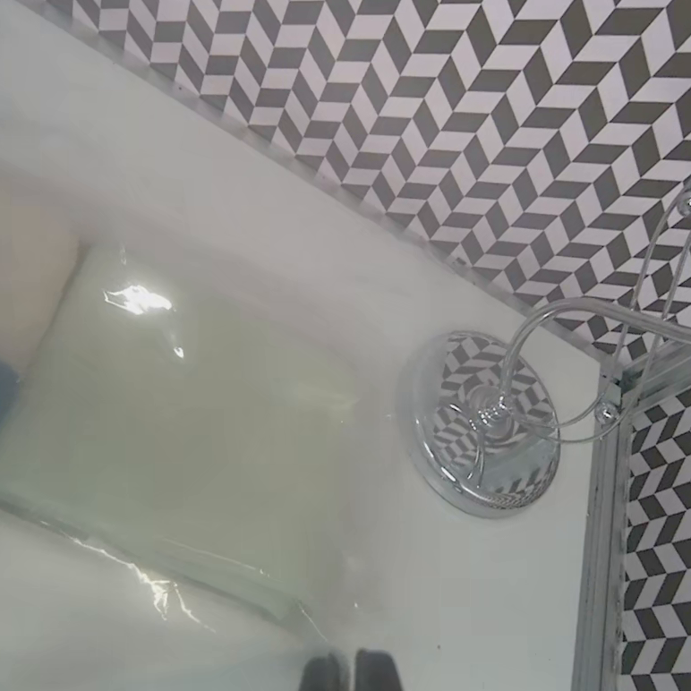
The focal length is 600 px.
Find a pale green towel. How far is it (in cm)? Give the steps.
Position in the image: (171, 441)
Edges: (33, 364), (341, 506)
Size in the image = sqrt((341 - 33)**2 + (506 - 364)**2) = 339 px
True size ~ 22.7 cm
Depth = focal length * true size / size in the image = 600 * 22.7 / 339 = 40.2 cm
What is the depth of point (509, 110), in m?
0.463
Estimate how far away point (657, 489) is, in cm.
53.6
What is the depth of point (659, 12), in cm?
38.2
